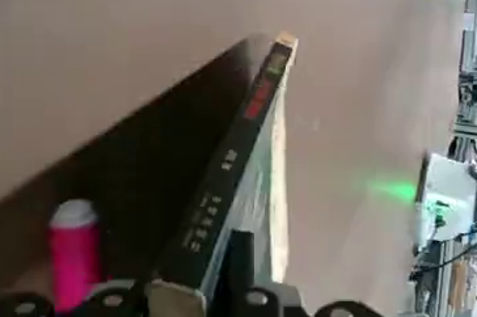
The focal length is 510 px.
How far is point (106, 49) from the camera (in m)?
0.194
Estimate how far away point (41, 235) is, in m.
0.175
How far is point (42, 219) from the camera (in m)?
0.175
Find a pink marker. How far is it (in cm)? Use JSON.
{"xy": [74, 229], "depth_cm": 17.7}
